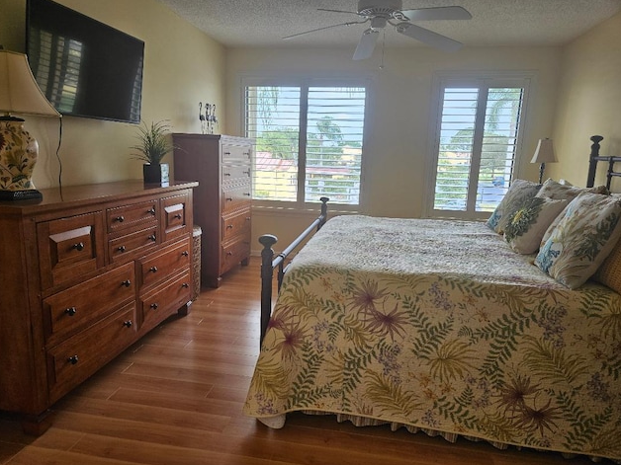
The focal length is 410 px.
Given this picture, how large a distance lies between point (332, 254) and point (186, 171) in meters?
2.22

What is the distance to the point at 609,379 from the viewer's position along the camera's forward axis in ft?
5.85

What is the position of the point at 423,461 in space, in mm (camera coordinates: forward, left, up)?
(1825, -503, -1020)

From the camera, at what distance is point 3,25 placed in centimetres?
215

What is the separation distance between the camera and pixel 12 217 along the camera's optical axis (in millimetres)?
1699

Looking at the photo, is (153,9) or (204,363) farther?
(153,9)

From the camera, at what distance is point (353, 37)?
14.1ft

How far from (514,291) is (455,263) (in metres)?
0.40

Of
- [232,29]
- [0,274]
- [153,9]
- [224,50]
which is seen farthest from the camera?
[224,50]

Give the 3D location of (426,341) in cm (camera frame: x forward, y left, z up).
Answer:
(190, -54, -50)

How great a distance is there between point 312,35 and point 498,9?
178cm

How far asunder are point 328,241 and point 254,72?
320cm

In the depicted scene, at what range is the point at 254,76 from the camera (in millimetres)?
4985

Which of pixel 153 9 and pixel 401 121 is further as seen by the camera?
pixel 401 121

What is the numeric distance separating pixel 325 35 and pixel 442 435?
383 centimetres

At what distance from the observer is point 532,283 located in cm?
190

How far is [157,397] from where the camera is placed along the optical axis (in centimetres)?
222

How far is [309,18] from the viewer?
375cm

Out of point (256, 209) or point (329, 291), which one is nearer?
point (329, 291)

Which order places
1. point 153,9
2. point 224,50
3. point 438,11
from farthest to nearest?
point 224,50, point 153,9, point 438,11

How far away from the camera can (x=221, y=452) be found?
5.98ft

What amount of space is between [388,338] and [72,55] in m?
2.47

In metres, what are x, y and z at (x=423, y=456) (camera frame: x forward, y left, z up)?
(1.86, -0.51, -1.01)
